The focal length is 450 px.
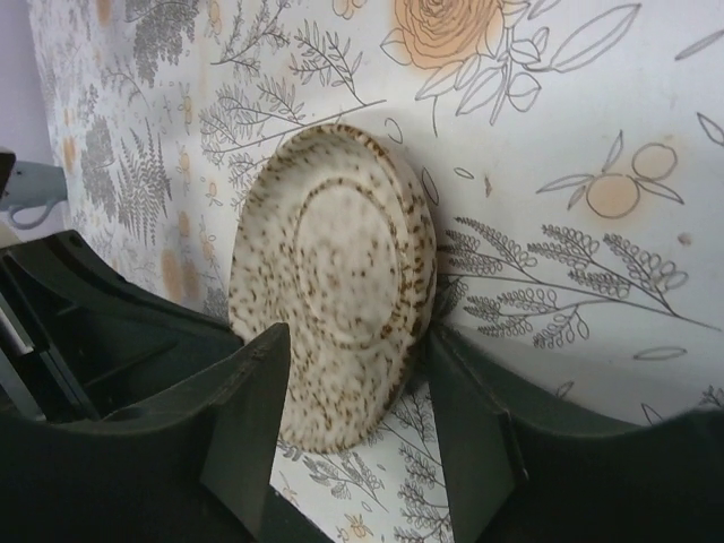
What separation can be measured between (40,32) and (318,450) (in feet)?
2.234

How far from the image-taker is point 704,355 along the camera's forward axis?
0.316 ft

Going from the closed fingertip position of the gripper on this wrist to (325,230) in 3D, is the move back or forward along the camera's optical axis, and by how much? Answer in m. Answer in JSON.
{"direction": "forward", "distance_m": 0.034}

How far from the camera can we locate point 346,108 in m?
0.168

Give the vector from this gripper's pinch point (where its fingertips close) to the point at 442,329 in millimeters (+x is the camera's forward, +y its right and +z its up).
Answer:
(-14, 26, 3)

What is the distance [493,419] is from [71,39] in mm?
573

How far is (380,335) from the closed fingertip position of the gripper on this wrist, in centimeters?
2.0

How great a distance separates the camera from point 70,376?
8.46 inches

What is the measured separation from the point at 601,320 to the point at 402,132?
85mm

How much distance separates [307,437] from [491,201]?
0.146m

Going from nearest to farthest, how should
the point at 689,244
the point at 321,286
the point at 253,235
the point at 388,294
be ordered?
the point at 689,244
the point at 388,294
the point at 321,286
the point at 253,235

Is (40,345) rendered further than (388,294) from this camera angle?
Yes

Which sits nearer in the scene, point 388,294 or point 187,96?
point 388,294

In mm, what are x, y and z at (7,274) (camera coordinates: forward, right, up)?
(202, -163, 1)

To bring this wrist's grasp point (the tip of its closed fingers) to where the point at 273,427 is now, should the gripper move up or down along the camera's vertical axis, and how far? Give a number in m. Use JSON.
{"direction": "down", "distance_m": 0.024}

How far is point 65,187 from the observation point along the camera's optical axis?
0.613 m

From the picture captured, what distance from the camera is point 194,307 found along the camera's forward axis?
0.319 meters

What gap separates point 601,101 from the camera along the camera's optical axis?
103mm

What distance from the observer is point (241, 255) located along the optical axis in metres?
0.229

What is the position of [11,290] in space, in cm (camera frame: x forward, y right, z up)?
(20.6, -16.4, -0.6)

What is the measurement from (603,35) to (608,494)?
99mm

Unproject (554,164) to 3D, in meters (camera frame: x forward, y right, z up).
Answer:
(0.114, 0.049, 0.029)

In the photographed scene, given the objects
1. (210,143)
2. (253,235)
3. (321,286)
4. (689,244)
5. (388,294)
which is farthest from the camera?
(210,143)

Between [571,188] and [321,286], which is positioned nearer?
[571,188]

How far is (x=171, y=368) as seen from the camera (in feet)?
0.777

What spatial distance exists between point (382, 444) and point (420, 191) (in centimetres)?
10.6

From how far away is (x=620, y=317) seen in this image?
10.8 centimetres
